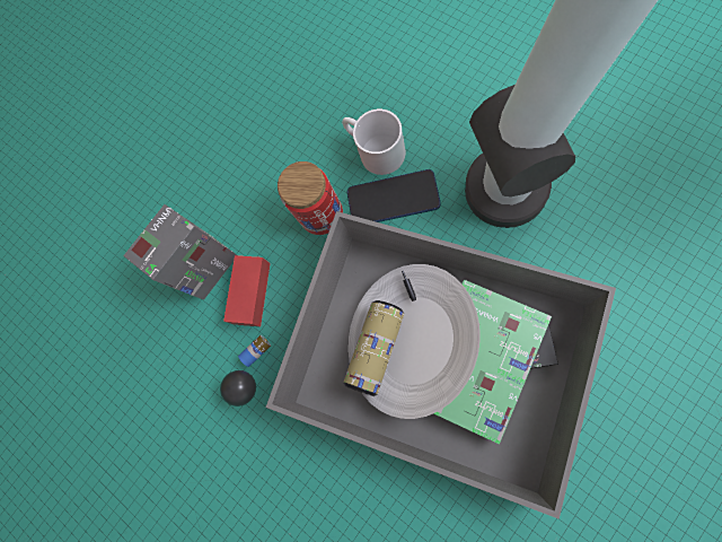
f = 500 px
Q: What is the distance between the camera and the plate at 423,341?
A: roughly 0.741 m
Q: Need to know the nearer one: the box at 179,254 or pixel 511,128.
A: pixel 511,128
Q: Does pixel 438,322 or pixel 431,148 sit farther from the camera?
A: pixel 431,148
Q: What's the distance to the block at 247,290 from the camera position?
A: roughly 0.832 m
